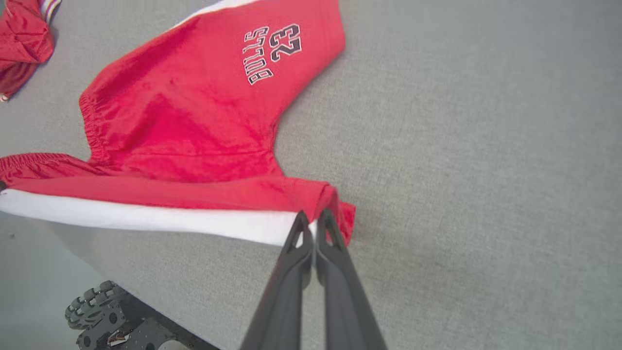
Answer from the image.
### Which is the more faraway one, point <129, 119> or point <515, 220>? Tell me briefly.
I think point <129, 119>.

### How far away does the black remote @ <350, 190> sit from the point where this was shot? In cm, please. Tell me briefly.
I don't see the black remote anywhere in the frame.

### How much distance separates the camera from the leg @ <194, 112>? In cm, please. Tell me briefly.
About 23.6 cm from the camera.

